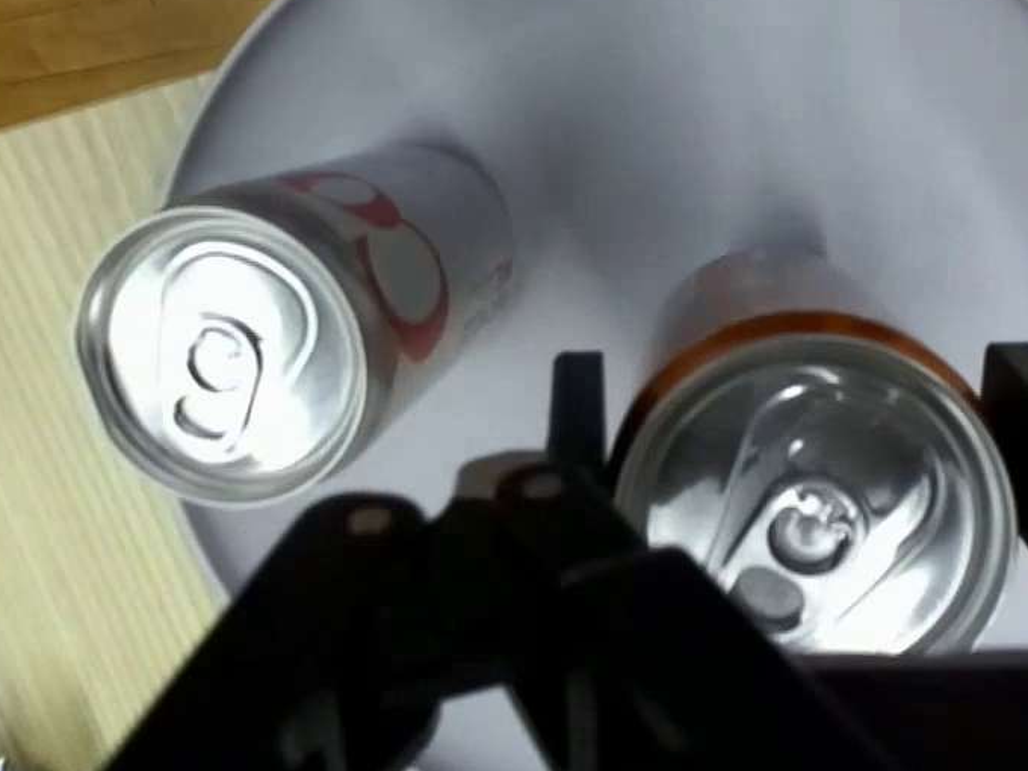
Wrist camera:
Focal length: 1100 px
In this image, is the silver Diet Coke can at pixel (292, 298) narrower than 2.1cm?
No
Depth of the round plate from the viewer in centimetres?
26.7cm
